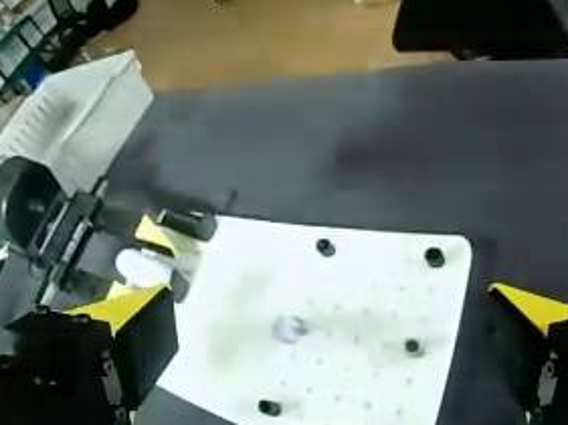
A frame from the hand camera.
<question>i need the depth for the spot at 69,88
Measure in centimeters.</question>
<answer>72.6 centimeters</answer>
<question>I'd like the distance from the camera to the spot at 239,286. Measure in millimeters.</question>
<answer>332 millimeters</answer>
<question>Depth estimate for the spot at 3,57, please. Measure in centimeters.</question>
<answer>317.5 centimeters</answer>
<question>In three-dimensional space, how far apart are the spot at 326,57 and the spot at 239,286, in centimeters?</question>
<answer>167.3 centimeters</answer>
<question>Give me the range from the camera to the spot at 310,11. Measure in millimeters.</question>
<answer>2124 millimeters</answer>
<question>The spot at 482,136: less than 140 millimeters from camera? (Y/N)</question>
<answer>N</answer>
